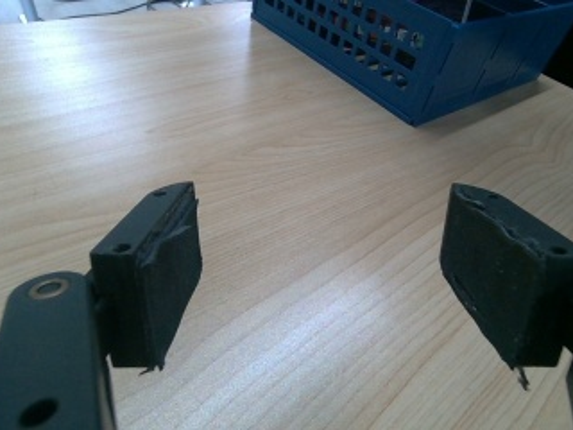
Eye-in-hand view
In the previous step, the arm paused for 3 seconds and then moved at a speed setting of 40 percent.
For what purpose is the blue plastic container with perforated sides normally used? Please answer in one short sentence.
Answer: It is normally used for holding and organizing items.
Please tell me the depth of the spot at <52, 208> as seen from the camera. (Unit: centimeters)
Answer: 21.9
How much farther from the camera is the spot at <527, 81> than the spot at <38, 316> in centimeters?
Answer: 37.8
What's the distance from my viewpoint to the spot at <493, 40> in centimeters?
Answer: 32.3
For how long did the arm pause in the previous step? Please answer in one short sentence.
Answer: The arm paused for 3 seconds.
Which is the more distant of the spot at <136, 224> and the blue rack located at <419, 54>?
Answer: blue rack located at <419, 54>
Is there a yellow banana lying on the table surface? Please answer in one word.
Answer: No
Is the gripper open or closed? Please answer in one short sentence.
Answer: The gripper is open.
